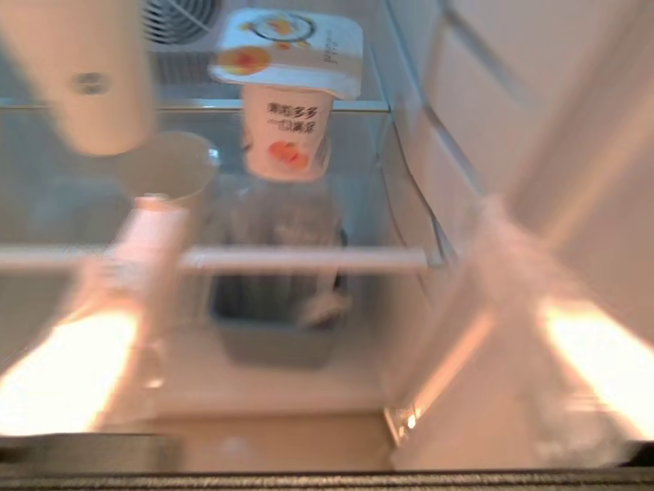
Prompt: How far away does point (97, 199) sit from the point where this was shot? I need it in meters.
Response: About 0.405m

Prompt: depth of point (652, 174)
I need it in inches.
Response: About 3.9in

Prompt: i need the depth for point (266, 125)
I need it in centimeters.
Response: About 20.7cm

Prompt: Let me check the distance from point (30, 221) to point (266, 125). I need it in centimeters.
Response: About 29.4cm

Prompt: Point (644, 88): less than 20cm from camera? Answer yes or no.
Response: Yes

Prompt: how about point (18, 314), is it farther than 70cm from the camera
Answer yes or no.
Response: No

